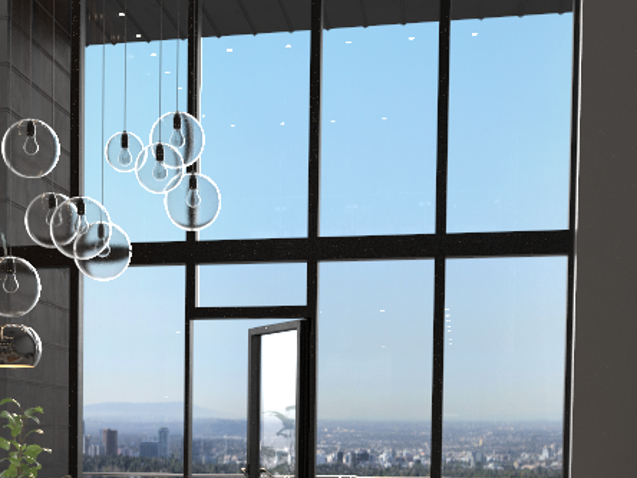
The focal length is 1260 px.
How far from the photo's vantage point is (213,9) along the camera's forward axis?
9.31m

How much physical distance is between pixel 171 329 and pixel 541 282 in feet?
8.36

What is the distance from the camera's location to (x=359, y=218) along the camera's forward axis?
896 centimetres

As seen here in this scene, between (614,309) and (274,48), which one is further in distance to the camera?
(274,48)

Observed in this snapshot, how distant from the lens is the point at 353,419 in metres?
8.75

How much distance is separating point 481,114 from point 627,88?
0.93m

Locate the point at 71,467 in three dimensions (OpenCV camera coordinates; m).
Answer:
(-1.76, 1.61, 8.82)

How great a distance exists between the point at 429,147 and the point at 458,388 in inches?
64.7

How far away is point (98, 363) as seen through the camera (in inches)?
355

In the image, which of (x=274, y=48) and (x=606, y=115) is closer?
(x=606, y=115)

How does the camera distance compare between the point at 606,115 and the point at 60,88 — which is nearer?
the point at 606,115

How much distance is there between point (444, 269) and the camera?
28.7 ft

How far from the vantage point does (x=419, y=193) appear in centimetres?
895

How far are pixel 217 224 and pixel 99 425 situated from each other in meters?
1.66

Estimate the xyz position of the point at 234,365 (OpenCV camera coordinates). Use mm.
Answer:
(-1742, 2621, 26643)

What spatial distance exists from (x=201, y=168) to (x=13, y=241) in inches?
58.4

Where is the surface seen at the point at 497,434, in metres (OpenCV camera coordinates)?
(1.21, 1.31, 8.63)

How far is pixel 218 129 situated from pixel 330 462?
8.12ft

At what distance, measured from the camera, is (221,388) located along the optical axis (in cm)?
2657

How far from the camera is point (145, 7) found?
9374mm

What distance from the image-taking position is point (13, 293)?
4.81 metres
